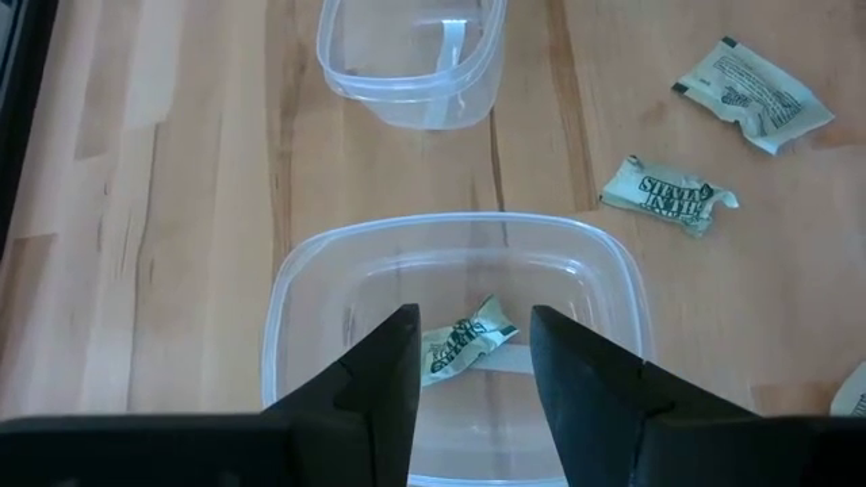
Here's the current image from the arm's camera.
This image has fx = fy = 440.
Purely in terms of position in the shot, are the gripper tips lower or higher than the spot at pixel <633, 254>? In the shot, the gripper tips appear lower than the spot at pixel <633, 254>.
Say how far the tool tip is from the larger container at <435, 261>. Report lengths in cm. Around 10.7cm to the larger container at <435, 261>.
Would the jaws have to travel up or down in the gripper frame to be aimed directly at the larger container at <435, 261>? Go down.
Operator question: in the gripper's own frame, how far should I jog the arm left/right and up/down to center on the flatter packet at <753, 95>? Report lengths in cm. It's 12.7cm to the right and 5.3cm up in the gripper's frame.
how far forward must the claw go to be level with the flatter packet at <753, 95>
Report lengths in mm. Approx. 104mm.
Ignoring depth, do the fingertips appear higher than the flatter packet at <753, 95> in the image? No.
